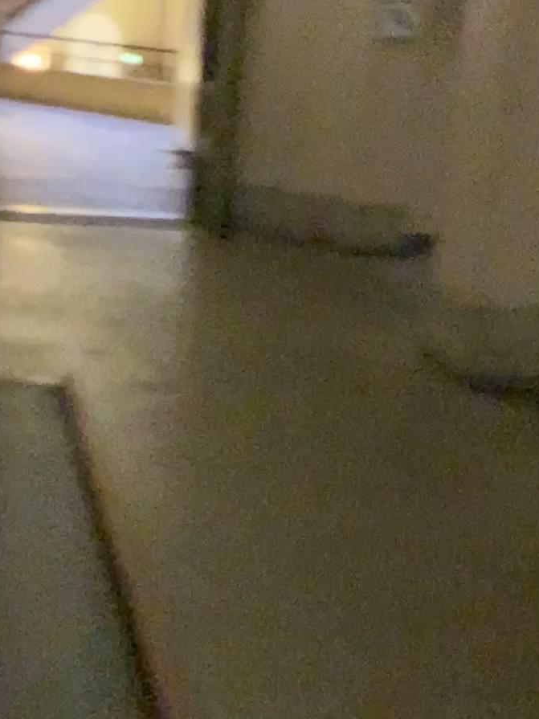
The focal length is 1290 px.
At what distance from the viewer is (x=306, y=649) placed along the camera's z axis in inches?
123

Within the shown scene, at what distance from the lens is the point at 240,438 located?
4602 mm

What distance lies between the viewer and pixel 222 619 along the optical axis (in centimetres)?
325

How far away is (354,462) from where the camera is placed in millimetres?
4479

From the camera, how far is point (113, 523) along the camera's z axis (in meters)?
3.58

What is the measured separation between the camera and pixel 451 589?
3.54 m
